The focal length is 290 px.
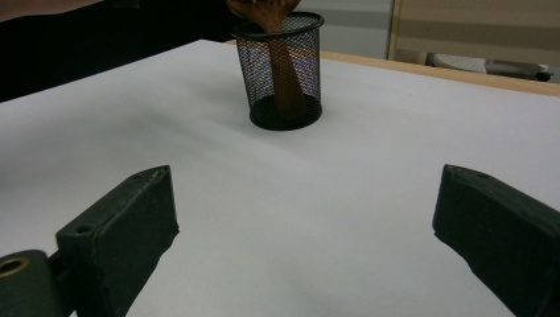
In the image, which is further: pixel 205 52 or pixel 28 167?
pixel 205 52

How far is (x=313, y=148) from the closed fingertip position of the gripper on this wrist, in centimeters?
16.0

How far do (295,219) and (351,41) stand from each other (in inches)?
58.98

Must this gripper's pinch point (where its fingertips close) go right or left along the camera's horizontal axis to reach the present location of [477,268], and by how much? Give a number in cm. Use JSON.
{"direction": "right", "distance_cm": 4.5}

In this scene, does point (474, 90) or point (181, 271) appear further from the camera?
point (474, 90)

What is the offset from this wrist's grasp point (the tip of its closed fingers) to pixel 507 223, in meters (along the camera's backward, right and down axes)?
(0.045, 0.045, 0.009)

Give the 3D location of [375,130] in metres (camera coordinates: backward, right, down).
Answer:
(-0.285, 0.096, -0.028)

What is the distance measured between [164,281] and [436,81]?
1.222 feet

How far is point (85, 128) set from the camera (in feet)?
1.142

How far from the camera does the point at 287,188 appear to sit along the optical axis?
0.229 meters

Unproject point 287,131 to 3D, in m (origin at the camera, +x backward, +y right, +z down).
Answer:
(-0.300, 0.008, -0.028)

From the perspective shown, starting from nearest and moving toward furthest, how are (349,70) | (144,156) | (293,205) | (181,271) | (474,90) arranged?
1. (181,271)
2. (293,205)
3. (144,156)
4. (474,90)
5. (349,70)

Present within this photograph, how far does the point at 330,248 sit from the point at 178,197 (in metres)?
0.127

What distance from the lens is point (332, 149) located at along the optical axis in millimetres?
266

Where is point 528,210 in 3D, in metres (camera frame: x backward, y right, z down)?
(-0.065, 0.057, 0.012)

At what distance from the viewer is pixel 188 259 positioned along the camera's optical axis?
18.3cm

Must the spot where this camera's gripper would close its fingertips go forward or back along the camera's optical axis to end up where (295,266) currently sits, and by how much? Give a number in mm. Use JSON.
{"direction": "forward", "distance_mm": 60}

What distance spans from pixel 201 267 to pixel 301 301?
65 millimetres

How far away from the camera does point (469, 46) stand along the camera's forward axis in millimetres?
1208

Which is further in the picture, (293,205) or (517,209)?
(293,205)

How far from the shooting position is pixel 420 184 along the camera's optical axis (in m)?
0.218

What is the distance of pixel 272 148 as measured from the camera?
0.907 feet

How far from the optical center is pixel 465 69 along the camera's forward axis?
1666 mm

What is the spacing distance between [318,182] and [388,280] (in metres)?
0.091

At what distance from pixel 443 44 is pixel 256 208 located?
1397 millimetres

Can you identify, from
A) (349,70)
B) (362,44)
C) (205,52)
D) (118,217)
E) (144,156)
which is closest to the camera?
(118,217)

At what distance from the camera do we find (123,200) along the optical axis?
0.069 m
